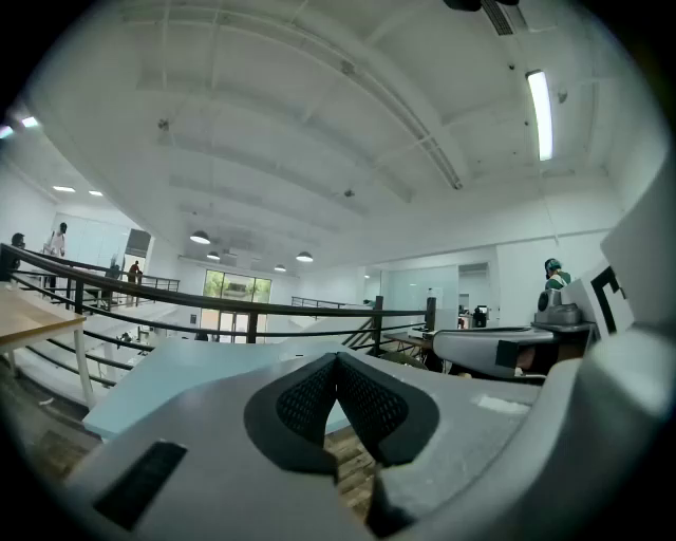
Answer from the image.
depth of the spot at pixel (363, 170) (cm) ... 286.5
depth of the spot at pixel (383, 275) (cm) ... 587.4
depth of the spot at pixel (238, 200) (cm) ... 399.5
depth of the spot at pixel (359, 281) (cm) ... 502.1
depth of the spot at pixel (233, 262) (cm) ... 650.5
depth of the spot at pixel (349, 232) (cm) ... 538.4
